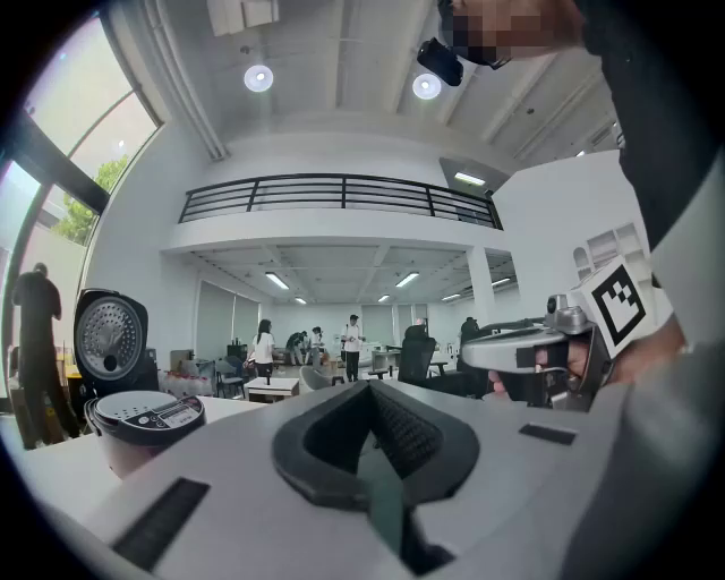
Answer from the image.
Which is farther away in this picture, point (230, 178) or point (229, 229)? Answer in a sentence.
Point (230, 178) is further.
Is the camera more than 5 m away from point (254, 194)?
no
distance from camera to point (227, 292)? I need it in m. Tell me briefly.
3.85 m from the camera.
